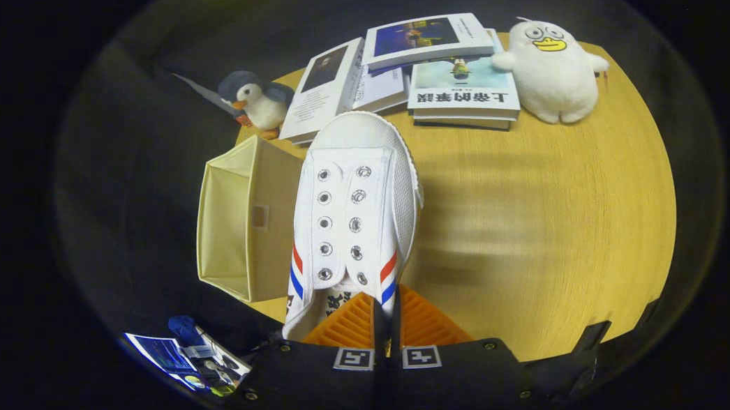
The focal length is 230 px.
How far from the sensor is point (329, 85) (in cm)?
39.2

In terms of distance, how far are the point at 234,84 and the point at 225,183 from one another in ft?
0.81

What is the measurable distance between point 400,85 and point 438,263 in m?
0.34

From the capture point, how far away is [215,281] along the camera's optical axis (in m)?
0.35

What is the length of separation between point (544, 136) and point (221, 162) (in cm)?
60.1

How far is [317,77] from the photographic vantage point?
0.43 meters

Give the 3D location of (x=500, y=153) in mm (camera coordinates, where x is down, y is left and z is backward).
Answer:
(-95, -216, -313)

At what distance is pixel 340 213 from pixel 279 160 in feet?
0.89

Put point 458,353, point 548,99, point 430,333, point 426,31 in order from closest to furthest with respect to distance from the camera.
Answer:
point 458,353, point 430,333, point 548,99, point 426,31

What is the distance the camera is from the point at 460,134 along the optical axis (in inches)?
13.75

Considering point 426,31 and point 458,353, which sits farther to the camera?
point 426,31

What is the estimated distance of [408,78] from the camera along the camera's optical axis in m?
0.34

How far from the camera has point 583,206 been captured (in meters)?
0.23

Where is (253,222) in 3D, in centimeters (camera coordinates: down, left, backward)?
(2.9, 15.4, -29.0)

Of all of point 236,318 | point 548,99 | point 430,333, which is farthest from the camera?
point 236,318

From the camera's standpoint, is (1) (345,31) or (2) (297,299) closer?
(2) (297,299)

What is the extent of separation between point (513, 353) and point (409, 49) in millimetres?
619

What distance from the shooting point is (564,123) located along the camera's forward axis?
262 millimetres

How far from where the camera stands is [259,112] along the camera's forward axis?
0.47 m

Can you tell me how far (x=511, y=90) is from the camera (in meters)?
0.25

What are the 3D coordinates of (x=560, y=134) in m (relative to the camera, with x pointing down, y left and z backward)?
(-0.137, -0.329, -0.265)

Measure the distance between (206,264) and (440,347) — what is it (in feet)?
1.49

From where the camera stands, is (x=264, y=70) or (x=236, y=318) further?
(x=236, y=318)
